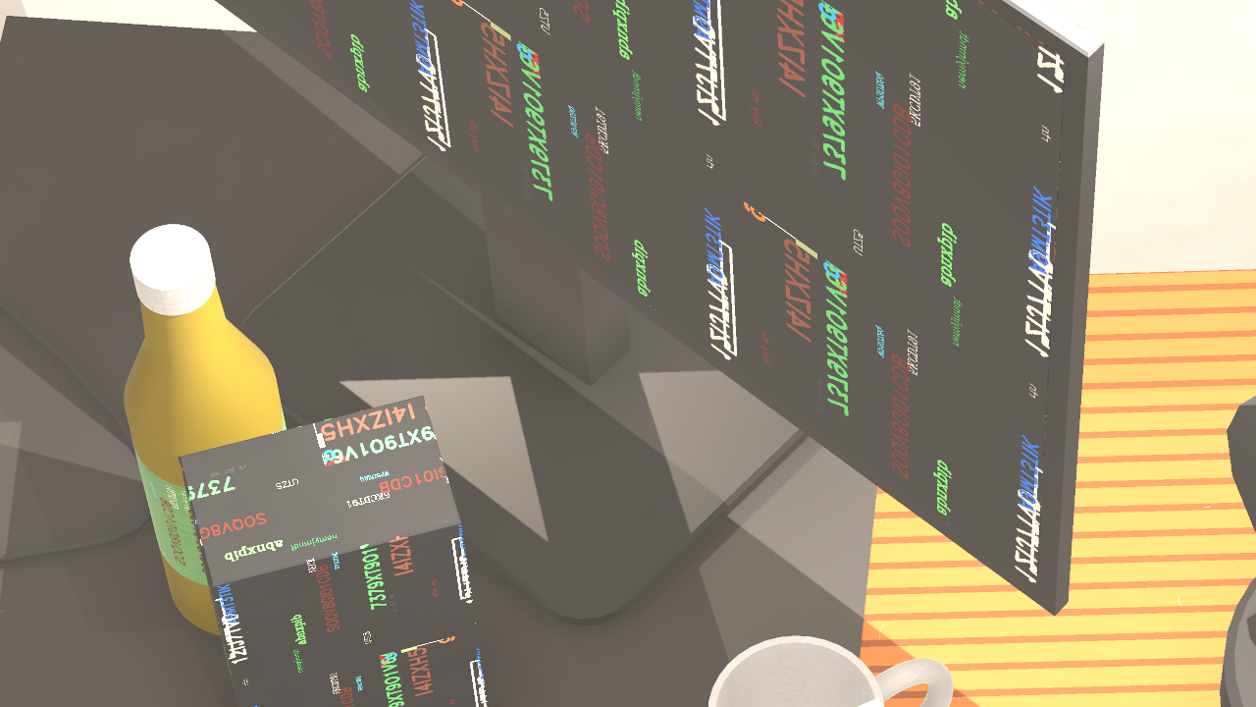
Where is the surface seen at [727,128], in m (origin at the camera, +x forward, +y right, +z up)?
(1.691, 0.036, 0.082)

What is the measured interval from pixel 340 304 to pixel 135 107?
15.0 centimetres

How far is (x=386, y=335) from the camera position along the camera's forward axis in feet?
6.515

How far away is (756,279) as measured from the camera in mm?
1758

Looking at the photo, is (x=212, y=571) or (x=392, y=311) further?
(x=392, y=311)

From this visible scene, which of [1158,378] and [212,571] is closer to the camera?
[212,571]

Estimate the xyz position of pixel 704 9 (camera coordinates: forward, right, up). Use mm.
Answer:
(1642, 27, 121)

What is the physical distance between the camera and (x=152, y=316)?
5.759ft

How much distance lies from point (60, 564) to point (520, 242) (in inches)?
9.25

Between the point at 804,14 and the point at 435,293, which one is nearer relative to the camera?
the point at 804,14

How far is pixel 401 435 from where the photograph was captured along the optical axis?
1.768 meters

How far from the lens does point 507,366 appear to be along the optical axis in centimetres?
197.4

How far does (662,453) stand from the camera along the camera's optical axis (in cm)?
194.7

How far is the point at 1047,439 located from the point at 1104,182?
73.0 cm

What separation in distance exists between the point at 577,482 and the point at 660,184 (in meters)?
0.216

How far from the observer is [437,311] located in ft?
6.533

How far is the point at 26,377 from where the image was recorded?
1994 mm
